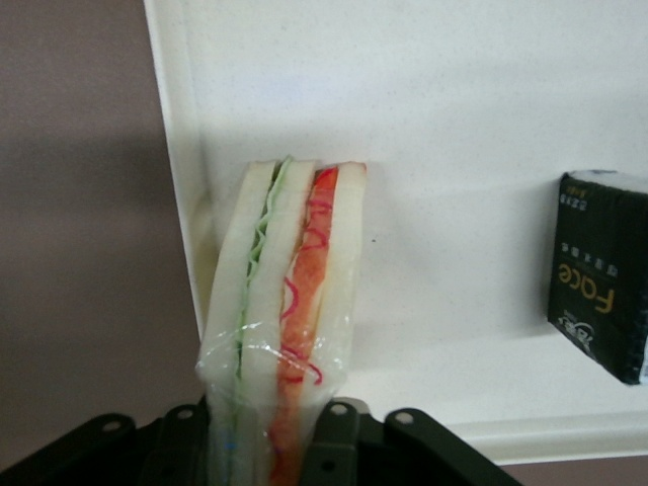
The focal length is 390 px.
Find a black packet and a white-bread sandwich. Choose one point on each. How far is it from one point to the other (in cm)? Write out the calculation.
Black packet: at (596, 305), depth ~ 15.2 cm
White-bread sandwich: at (289, 323), depth ~ 11.6 cm
Gap across the image ~ 11.6 cm
Depth gap = 15.2 - 11.6 = 3.6 cm
Total distance = sqrt(gap across the image**2 + depth gap**2) = sqrt(11.6**2 + 3.6**2) = 12.1 cm
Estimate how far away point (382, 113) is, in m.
0.167
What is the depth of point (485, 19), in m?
0.157
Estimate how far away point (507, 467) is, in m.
0.234
